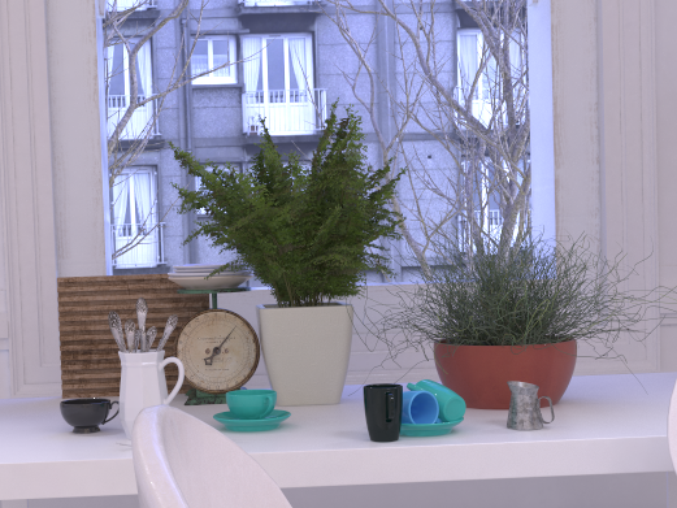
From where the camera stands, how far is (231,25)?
588cm

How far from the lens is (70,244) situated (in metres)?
2.54

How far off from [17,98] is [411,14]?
3771 millimetres

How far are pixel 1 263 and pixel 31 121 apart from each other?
318 millimetres

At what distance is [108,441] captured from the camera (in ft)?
5.48

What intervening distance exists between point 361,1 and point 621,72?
11.4 feet

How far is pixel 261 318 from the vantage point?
1976 millimetres

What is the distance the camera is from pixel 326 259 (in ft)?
6.35

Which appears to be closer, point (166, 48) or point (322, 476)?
point (322, 476)

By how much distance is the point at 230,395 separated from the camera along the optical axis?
1.74 m

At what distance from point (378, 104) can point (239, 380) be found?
4.03 metres

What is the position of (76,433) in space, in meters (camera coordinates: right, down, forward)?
(-0.41, 0.28, 1.75)

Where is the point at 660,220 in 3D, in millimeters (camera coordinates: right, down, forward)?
(720, -74, 2670)

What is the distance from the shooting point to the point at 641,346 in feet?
8.72

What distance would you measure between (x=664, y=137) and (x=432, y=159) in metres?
3.36

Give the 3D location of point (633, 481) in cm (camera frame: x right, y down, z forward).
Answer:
(67, 52, 266)

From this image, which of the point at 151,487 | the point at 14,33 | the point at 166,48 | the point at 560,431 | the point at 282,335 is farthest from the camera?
the point at 166,48

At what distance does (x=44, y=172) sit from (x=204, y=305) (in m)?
0.55

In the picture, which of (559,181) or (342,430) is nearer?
(342,430)

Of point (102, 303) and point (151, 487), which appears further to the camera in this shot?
point (102, 303)

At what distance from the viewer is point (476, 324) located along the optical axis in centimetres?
192

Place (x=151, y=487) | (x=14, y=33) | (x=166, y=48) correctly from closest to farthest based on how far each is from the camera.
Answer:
(x=151, y=487)
(x=14, y=33)
(x=166, y=48)

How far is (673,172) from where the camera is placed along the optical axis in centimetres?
267
